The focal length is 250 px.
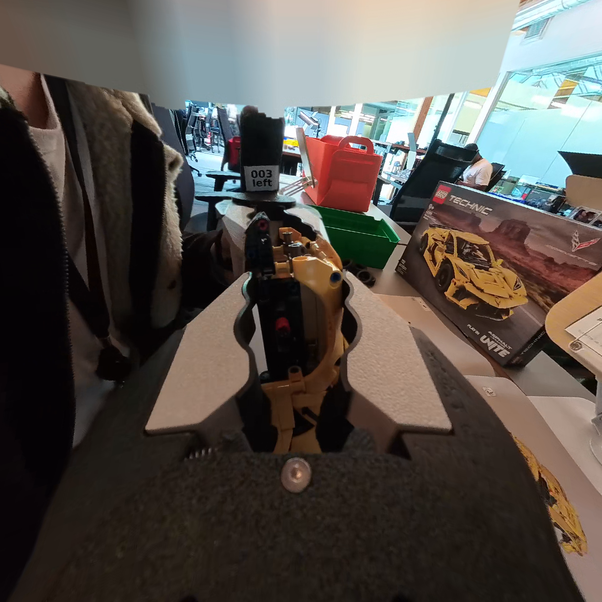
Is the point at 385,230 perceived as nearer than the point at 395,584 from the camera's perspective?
No

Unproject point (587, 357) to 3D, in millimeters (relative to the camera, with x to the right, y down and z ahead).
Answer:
(367, 72, 324)

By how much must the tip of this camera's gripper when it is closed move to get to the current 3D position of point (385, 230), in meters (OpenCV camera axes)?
(0.279, -0.216, 0.681)

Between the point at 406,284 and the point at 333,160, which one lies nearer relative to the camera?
the point at 406,284

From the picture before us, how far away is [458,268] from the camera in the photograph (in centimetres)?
57.8

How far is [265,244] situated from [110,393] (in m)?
0.337

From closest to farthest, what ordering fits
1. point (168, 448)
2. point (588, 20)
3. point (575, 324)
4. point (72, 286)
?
point (168, 448), point (72, 286), point (575, 324), point (588, 20)

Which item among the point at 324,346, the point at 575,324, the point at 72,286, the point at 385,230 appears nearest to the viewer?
the point at 324,346

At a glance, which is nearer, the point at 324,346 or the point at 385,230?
the point at 324,346

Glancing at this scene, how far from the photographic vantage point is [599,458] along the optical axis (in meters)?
0.351

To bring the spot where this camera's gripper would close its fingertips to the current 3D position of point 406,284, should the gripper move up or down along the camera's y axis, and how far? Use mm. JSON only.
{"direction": "up", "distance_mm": 33}

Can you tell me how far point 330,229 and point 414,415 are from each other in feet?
2.213

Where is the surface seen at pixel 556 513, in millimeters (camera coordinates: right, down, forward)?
(291, 243, 288)

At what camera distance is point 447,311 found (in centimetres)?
60.0

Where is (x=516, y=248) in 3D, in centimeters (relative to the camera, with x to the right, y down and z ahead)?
(40.2, -9.8, 47.0)

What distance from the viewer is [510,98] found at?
4.548m

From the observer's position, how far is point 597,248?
1.223ft

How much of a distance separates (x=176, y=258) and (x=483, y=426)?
355 millimetres

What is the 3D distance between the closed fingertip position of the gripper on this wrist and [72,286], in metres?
0.222

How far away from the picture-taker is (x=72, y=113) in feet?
0.639

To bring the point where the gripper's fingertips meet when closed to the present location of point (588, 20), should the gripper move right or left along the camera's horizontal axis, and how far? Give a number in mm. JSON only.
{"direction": "right", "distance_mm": 3850}

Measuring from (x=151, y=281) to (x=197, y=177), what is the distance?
13.283 feet

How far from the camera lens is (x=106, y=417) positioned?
6.4 cm

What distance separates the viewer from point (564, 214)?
2.041 m

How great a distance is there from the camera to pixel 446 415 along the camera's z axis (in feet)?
0.211

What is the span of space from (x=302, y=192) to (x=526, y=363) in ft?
4.271

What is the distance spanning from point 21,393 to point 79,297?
0.370ft
